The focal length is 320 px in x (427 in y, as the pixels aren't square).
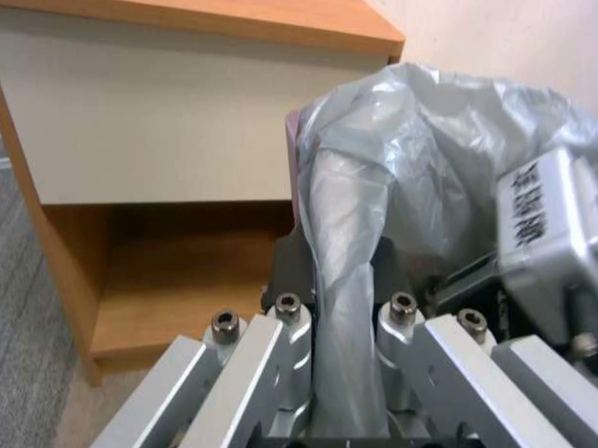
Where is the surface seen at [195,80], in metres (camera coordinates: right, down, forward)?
(-0.098, -0.102, 0.296)

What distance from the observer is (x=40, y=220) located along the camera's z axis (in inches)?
12.99

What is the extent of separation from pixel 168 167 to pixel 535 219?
0.321 m

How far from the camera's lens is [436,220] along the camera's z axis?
0.135m

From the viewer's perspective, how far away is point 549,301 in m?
0.102

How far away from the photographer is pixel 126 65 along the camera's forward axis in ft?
0.908

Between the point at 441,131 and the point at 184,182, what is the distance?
0.289 m

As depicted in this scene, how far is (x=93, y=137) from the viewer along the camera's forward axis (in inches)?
11.85

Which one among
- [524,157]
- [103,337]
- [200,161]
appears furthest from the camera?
[103,337]

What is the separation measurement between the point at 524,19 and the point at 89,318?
1014mm

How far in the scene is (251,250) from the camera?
2.072 feet

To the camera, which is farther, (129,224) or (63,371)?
(129,224)

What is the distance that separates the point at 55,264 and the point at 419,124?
16.33 inches

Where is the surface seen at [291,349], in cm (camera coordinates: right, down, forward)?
(-0.2, 2.8, 9.2)

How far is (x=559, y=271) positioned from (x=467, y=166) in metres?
0.046

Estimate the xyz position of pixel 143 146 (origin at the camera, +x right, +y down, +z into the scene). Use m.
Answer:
(-0.158, -0.059, 0.317)

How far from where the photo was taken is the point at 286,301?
3.89 inches

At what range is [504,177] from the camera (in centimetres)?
12.9

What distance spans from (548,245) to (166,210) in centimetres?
66.5

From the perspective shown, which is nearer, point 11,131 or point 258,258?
point 11,131

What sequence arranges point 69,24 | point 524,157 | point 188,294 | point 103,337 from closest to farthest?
point 524,157 → point 69,24 → point 103,337 → point 188,294

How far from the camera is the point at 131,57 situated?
27.4cm
